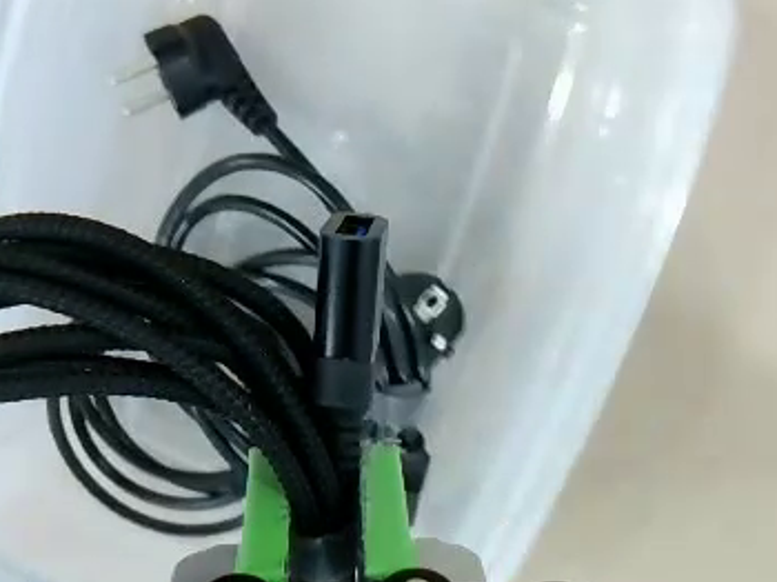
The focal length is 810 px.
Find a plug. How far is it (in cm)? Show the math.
Pixel: (200, 67)
Opposite edges: (193, 113), (208, 16)
Span in pixels = √((208 - 193)² + (113 - 16)²) = 98 px
True span ≈ 3.8 cm
Distance from the camera = focal length × true span / span in pixels = 810 × 3.8 / 98 = 31.4 cm
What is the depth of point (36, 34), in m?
0.241
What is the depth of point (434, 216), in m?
0.331
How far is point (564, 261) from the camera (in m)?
0.334
